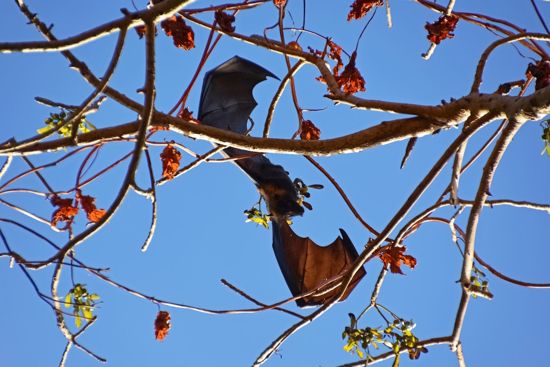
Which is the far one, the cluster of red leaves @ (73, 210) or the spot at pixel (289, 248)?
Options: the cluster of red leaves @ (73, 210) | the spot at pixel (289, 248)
the spot at pixel (289, 248)
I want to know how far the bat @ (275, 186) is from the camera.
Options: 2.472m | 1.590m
1.590m
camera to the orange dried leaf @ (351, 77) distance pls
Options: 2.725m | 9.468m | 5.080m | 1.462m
1.462m
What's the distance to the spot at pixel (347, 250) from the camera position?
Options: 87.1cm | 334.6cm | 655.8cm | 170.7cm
170.7cm
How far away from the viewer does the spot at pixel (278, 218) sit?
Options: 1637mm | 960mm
1637mm
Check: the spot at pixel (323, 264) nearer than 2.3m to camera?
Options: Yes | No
Yes
